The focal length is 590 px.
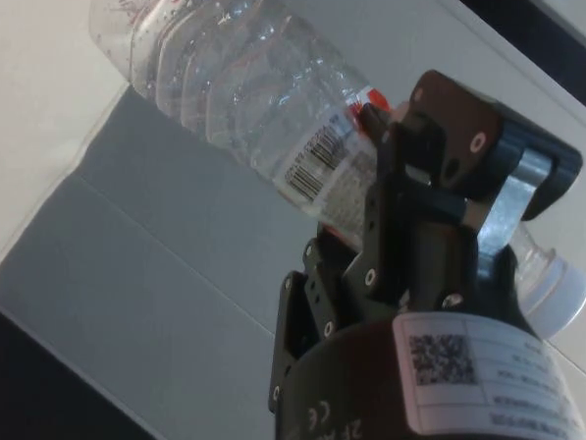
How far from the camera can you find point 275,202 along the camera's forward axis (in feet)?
4.34

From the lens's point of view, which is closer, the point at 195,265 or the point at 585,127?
the point at 585,127

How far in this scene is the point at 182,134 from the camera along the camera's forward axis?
4.340ft

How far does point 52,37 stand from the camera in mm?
501

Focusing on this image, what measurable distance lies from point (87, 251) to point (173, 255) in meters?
0.21

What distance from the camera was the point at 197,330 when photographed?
4.616 ft

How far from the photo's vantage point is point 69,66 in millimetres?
558

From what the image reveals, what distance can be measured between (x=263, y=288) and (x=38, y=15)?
0.96 metres

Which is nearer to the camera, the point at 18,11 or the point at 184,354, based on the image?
the point at 18,11

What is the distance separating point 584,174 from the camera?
3.970 feet

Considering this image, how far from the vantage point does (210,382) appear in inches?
56.09

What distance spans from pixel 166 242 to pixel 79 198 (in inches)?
8.84

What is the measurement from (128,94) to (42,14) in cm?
87.9

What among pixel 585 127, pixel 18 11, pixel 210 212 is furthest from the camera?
pixel 210 212

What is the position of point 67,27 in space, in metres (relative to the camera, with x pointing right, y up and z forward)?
(-0.190, 0.162, 0.511)

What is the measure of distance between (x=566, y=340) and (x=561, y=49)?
0.68 metres

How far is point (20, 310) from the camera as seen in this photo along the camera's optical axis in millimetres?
1471

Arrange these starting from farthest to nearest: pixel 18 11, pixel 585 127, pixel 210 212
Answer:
pixel 210 212 → pixel 585 127 → pixel 18 11

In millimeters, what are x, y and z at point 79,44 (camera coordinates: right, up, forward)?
(-193, 158, 547)

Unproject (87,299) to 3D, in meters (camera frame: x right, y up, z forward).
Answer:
(-0.492, -0.190, 1.435)

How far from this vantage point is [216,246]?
4.469 feet

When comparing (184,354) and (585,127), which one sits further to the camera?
(184,354)

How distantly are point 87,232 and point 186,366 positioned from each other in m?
0.39
